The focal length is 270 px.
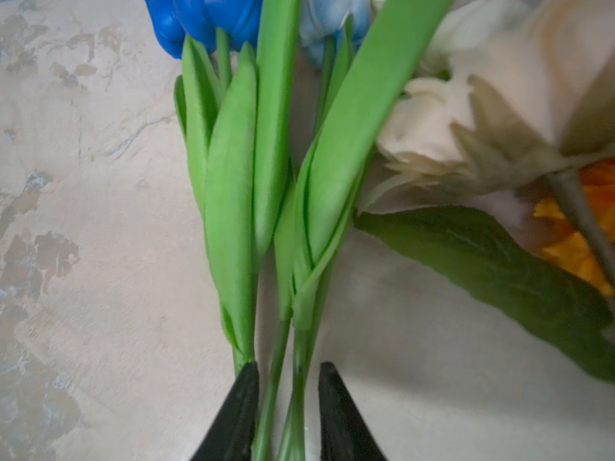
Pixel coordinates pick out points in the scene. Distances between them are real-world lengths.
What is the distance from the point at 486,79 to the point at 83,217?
0.204 m

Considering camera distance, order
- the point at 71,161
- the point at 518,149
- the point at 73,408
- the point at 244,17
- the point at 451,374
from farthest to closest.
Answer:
the point at 71,161 > the point at 73,408 > the point at 451,374 > the point at 244,17 > the point at 518,149

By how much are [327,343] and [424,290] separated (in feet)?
0.159

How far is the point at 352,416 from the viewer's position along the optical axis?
7.1 cm

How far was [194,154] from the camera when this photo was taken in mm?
109

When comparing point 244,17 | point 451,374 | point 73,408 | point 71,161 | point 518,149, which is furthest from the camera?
point 71,161

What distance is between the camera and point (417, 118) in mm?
76

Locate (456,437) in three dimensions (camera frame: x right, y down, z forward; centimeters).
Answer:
(5.9, 7.8, 11.3)

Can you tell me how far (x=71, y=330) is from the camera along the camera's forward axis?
0.147m

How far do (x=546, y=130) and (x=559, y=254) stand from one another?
0.202 feet

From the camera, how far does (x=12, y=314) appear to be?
15.6 centimetres

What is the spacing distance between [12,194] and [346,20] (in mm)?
233

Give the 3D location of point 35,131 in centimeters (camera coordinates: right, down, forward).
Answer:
(-19.1, -6.5, 17.4)

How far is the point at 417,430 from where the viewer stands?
0.377ft

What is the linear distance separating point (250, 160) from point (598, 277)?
122mm

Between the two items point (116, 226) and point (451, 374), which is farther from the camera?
point (116, 226)

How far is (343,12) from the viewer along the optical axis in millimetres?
111

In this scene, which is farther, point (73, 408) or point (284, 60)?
point (73, 408)

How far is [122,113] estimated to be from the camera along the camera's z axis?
163mm

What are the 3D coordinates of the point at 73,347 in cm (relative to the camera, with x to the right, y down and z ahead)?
(-13.5, 6.3, 14.6)

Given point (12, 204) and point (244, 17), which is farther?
point (12, 204)

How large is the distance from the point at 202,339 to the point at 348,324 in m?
0.074

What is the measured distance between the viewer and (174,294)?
14.0 centimetres
